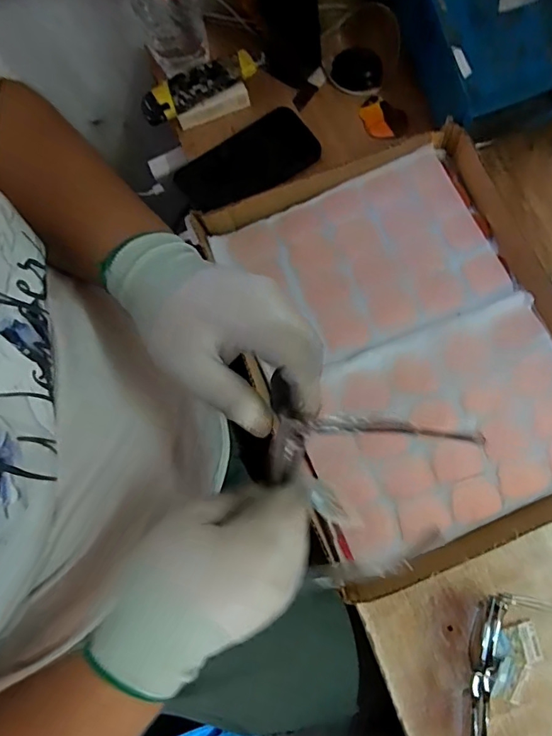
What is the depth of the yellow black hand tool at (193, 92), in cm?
58.0
